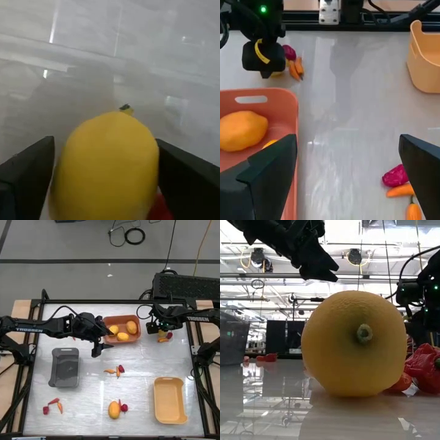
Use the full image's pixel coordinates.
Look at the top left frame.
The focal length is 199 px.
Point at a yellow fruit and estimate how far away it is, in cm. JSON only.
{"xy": [108, 160], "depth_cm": 8.5}
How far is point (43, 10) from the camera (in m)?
0.119
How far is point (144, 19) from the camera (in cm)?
12.1
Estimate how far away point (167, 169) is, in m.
0.088
